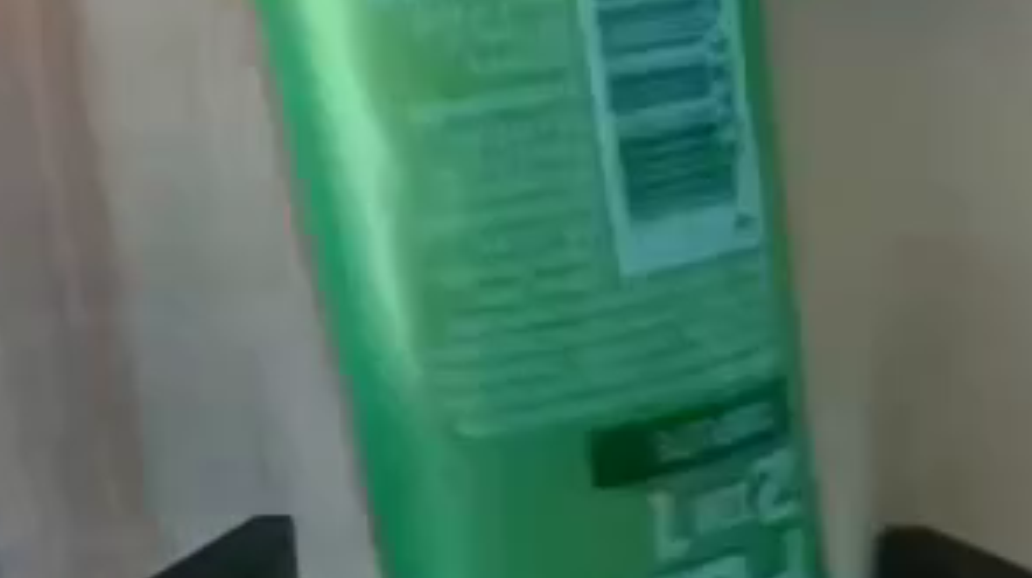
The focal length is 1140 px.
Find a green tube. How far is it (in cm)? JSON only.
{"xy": [498, 222], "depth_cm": 8.1}
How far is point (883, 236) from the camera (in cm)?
10.6
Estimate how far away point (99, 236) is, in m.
0.11
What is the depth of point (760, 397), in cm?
8.8
